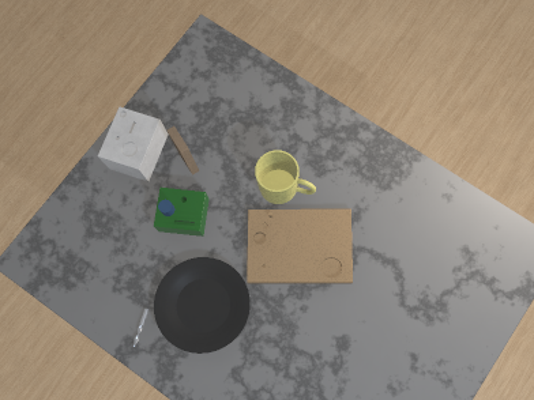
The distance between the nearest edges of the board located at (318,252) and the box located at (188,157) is 13.8 centimeters.
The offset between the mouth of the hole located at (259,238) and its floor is 1.1 centimeters.
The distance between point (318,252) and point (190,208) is 27.0 centimeters.
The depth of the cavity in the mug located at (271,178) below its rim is 8.9 centimeters.
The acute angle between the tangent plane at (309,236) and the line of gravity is 90 deg.
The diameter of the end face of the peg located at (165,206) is 2.7 centimeters.
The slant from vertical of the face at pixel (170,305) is 68 deg.
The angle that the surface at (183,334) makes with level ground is 23 deg.
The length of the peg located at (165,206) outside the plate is 2.6 centimeters.
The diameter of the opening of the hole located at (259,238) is 2.6 centimeters.
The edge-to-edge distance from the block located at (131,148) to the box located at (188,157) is 4.0 centimeters.
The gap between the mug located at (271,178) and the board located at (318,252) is 1.5 centimeters.
